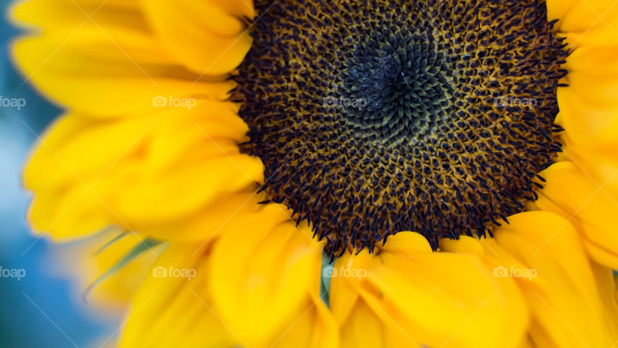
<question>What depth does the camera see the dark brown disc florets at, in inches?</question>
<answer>7.6 inches</answer>
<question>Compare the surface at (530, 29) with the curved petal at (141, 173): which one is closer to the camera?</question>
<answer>the curved petal at (141, 173)</answer>
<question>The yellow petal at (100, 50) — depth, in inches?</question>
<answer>6.6 inches</answer>
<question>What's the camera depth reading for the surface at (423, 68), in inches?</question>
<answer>7.6 inches</answer>
